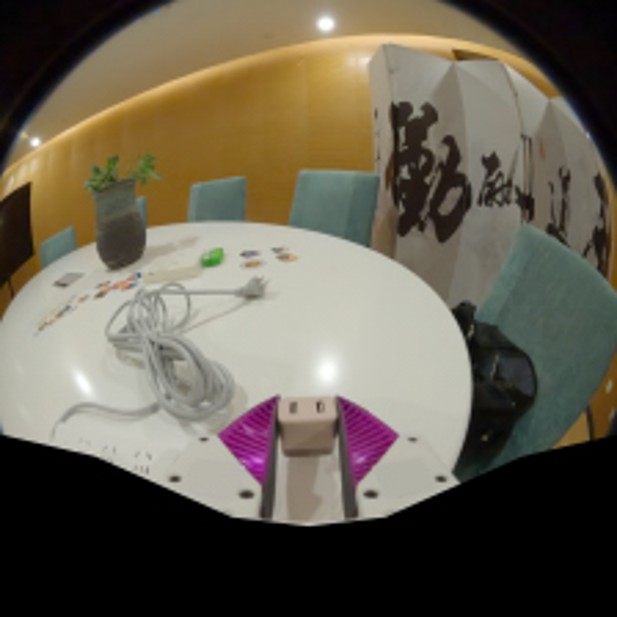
nearer the camera, the surface at [301, 241] or the surface at [387, 359]: the surface at [387, 359]
3D distance between the surface at [161, 243] and the surface at [194, 136]: 236.9cm
the surface at [125, 414] range from camera: 18.5cm
depth order the surface at [194, 136] vs the surface at [161, 243] - farther: the surface at [194, 136]
the surface at [398, 276] ↔ the surface at [384, 367] distance: 27.1cm
deeper object, the surface at [398, 276] vs the surface at [384, 367]: the surface at [398, 276]
the surface at [125, 414] / the surface at [387, 359] distance: 31.7cm
